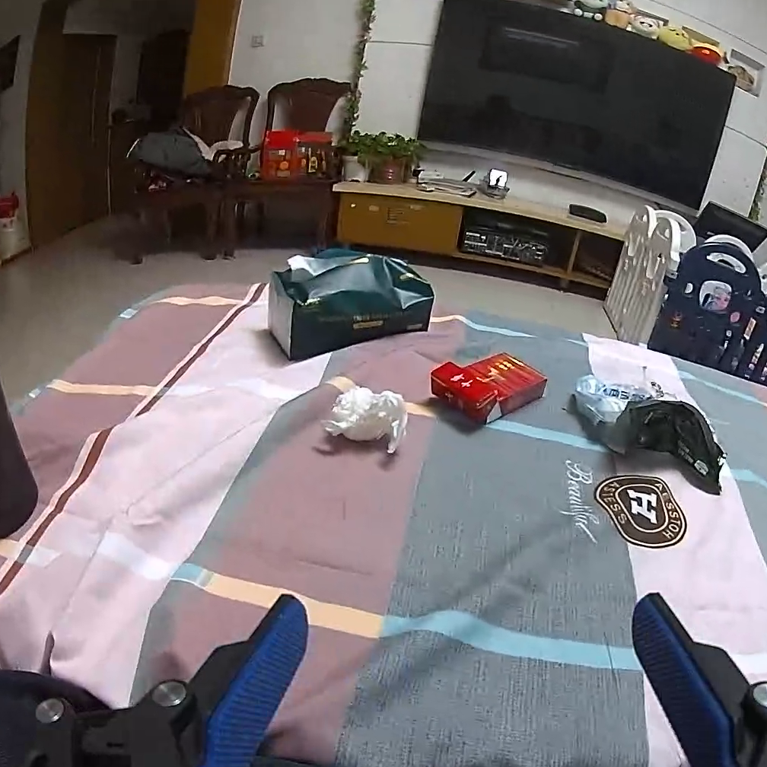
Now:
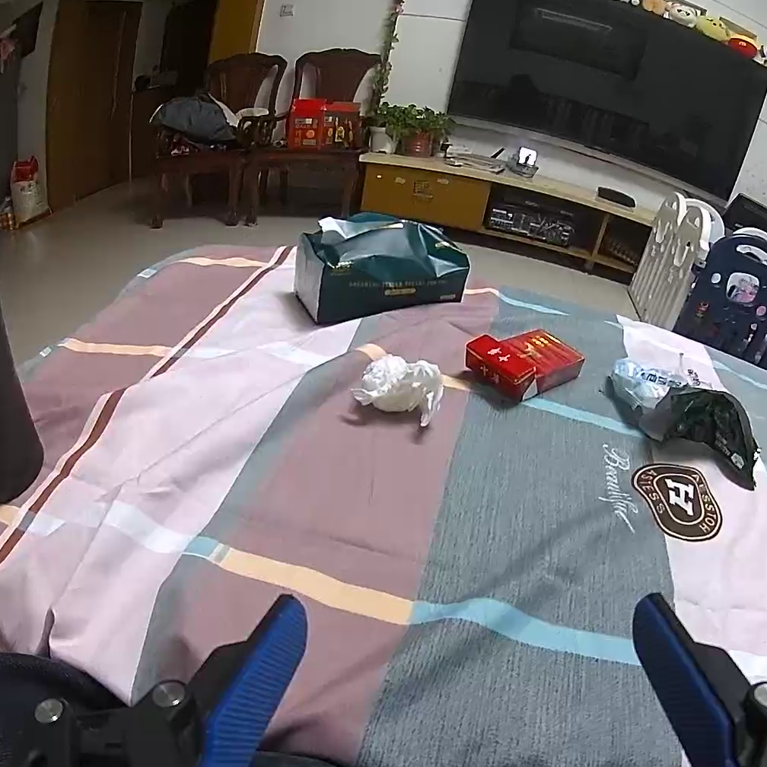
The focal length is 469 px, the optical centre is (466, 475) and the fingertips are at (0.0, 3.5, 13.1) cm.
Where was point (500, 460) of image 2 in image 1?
[464, 480]
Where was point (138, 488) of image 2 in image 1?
[128, 520]
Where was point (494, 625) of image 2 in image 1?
[459, 635]
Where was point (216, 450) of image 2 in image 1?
[198, 483]
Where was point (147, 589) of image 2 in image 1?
[139, 612]
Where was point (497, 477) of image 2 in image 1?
[461, 496]
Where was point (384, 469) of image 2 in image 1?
[355, 494]
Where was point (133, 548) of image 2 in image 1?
[125, 575]
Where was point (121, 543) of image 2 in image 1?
[113, 571]
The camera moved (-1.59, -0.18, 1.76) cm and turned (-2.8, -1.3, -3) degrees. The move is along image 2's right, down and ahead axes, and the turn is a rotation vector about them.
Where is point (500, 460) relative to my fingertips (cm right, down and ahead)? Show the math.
In image 1: (464, 480)
Lens distortion: small
With the camera's turn undone = (464, 480) rotated by (2.8, 1.3, 3) degrees = (475, 457)
Disparity in x = 475 - 500 = -25 px
Pixels from centre = 475 - 466 = 9 px
Depth = (focal length · move right - pixels from centre · move ahead) / disparity = (469 · (-1.59) - 9 · 1.76) / (-25) = (-745.71 - 15.84) / (-25) = -761.55 / (-25) = 30.5 cm
Right of the camera = (x - centre x) · depth / focal length = (500 - 466) · 30.5 / 469 = 2.2 cm
Down from the camera = (y - centre y) · depth / focal length = (460 - 475) · 30.5 / 469 = -1.0 cm
Offset = (right, down, depth) - fingertips = (2.2, -1.0, 30.5) - (0.0, 3.5, 13.1) = (2.2, -4.5, 17.4) cm
Between the fingers? no
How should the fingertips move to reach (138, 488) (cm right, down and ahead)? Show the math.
In image 1: (128, 520)
Lens distortion: too large to triangulate
Depth ≈ 20.9 cm
Right of the camera ≈ -17.8 cm
Down from the camera ≈ 0.7 cm
Offset = (right, down, depth) - fingertips = (-17.8, 0.7, 20.9) - (0.0, 3.5, 13.1) = (-17.8, -2.8, 7.8) cm
Between the fingers? no
